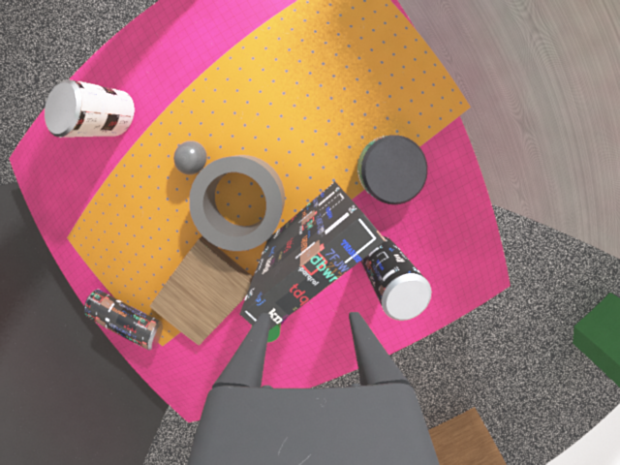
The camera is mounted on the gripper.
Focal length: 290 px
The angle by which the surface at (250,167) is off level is 1°.
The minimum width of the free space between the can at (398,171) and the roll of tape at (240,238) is 0.096 metres.
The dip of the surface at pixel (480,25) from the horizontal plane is 90°.
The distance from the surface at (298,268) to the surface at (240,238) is 0.159 metres.
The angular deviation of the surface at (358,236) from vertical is 90°.
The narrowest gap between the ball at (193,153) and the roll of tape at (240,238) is 0.006 metres.
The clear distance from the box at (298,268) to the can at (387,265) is 0.064 metres.
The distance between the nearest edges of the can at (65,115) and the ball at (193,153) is 0.093 metres.
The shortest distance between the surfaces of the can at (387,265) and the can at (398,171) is 0.048 metres.
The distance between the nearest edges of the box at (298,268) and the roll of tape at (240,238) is 0.007 metres.
